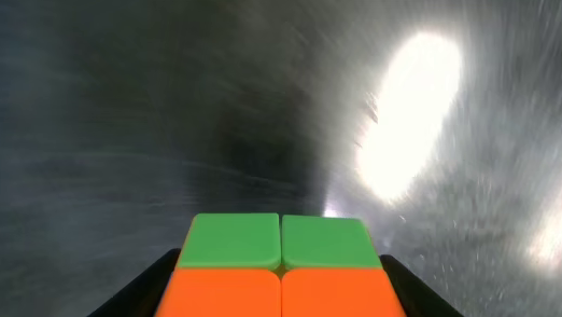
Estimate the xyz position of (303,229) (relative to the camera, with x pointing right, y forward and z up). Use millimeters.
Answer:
(6, 96, -19)

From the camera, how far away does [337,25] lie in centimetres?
14.0

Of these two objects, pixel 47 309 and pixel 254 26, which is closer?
pixel 254 26

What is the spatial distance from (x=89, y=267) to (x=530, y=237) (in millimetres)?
209

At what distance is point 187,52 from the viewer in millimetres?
146

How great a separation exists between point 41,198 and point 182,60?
0.311 feet

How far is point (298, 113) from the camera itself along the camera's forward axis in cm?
15.0

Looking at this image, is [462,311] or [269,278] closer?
[269,278]

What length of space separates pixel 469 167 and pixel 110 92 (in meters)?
0.16

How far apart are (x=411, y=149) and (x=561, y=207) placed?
73 millimetres

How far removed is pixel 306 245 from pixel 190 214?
0.09 meters

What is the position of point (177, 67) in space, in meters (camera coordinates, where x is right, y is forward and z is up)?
(-0.044, 0.147, 0.038)

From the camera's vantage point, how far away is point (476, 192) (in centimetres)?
15.6

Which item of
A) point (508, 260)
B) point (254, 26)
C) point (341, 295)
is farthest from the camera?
point (508, 260)

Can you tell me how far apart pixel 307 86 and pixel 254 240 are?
0.260 ft

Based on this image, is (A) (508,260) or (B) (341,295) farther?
(A) (508,260)

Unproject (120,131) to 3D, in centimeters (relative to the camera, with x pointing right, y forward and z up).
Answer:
(-7.1, 15.5, 1.2)

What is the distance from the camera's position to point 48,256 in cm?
17.3

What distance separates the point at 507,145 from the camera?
149mm

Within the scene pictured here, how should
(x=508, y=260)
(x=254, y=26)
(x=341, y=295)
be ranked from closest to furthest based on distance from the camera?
(x=341, y=295), (x=254, y=26), (x=508, y=260)

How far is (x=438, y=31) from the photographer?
139mm

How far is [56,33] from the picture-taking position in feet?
0.48

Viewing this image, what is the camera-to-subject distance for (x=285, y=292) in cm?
7.5
